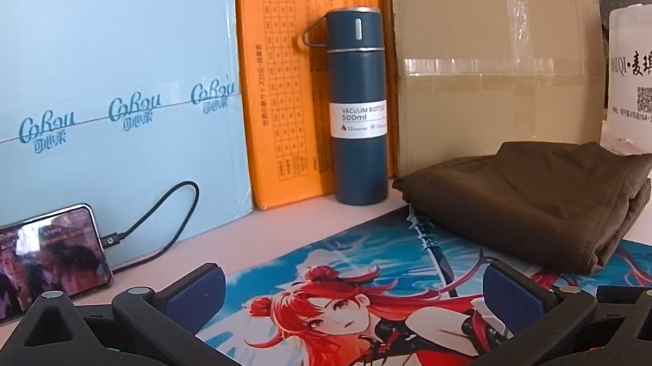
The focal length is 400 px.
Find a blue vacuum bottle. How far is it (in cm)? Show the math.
Location: (358, 106)
Endpoints: (353, 7), (362, 205)
Span in pixels = sqrt((362 - 353)^2 + (205 - 7)^2) = 198 px
Physical span ≈ 22.1 cm
Distance = focal length * physical span / span in pixels = 400 * 22.1 / 198 = 44.6 cm
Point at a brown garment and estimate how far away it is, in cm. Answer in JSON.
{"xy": [535, 200], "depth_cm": 34.0}
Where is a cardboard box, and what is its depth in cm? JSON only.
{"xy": [493, 64], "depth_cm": 53.0}
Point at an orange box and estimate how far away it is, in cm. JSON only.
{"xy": [290, 80], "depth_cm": 44.6}
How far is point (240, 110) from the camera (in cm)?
41.3
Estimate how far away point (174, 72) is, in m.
0.345
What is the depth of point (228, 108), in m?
0.400
